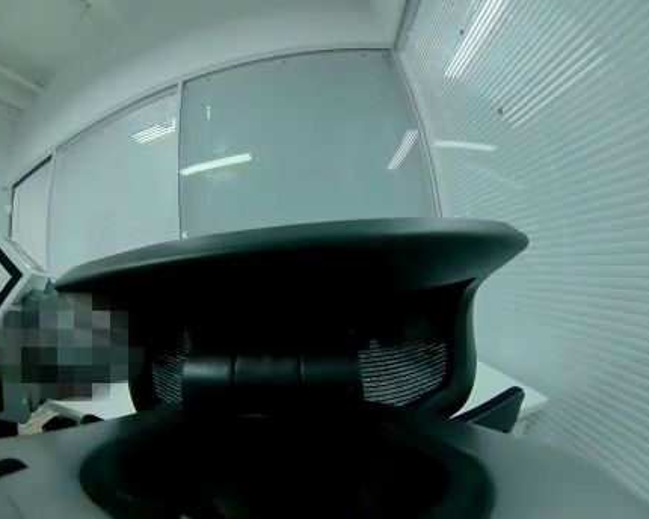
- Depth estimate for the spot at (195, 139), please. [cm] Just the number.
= 106.0
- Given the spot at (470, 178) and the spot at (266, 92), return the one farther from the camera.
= spot at (266, 92)
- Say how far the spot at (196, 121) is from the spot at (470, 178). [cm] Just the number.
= 135.3
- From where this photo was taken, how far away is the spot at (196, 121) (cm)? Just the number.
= 107.0
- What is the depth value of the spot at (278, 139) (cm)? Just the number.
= 108.1
